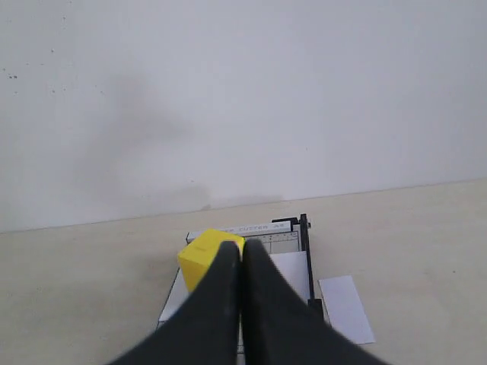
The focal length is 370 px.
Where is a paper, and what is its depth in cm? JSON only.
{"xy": [344, 306], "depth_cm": 45.7}
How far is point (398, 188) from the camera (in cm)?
67.0
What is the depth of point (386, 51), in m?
0.573
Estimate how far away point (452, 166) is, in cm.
64.2
